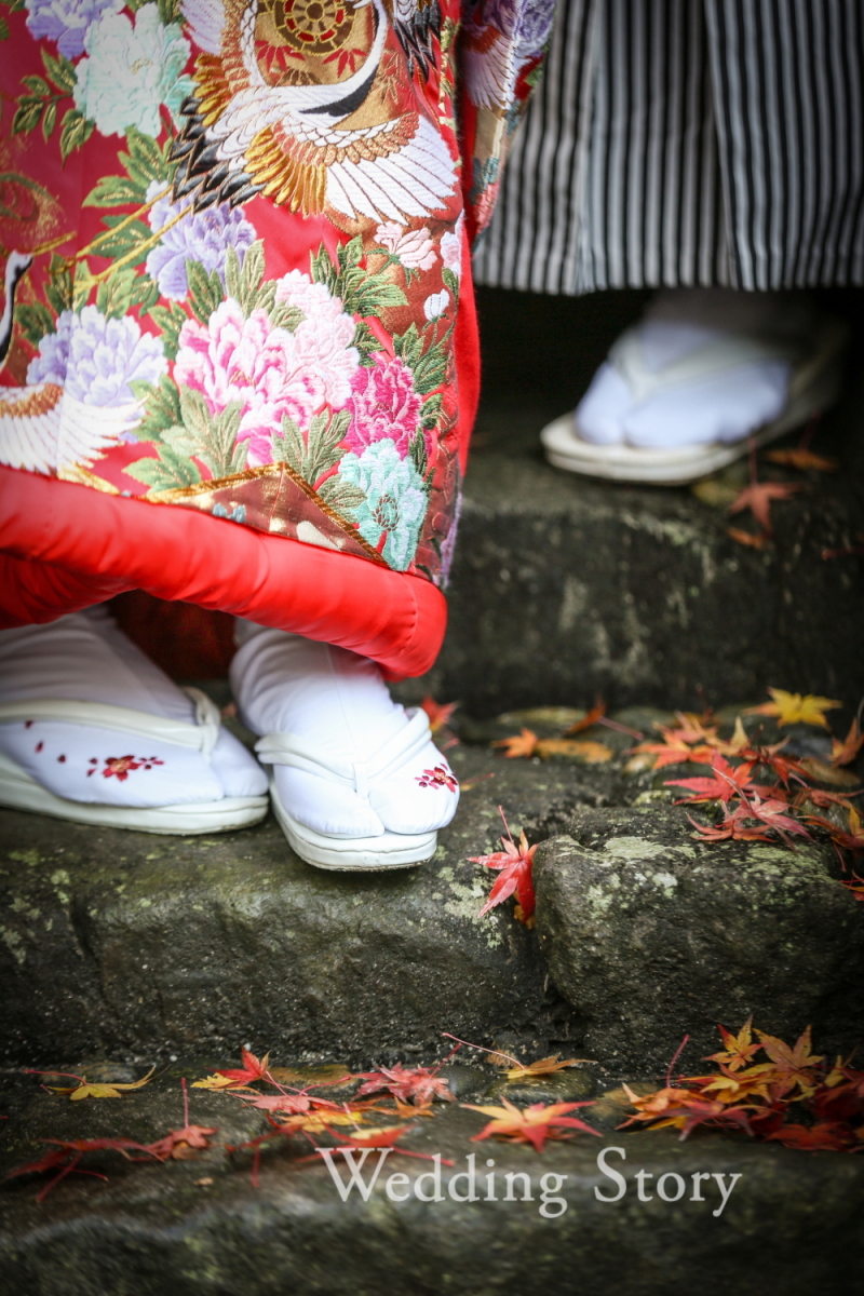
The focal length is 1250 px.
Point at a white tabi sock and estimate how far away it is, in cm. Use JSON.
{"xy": [337, 732], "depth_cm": 65.3}
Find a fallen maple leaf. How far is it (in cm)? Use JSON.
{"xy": [531, 1122], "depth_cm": 54.7}
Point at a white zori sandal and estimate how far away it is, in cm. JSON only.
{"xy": [701, 385], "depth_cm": 87.5}
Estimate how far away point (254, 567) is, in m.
0.579
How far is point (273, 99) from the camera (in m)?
0.566
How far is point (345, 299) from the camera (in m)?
0.589
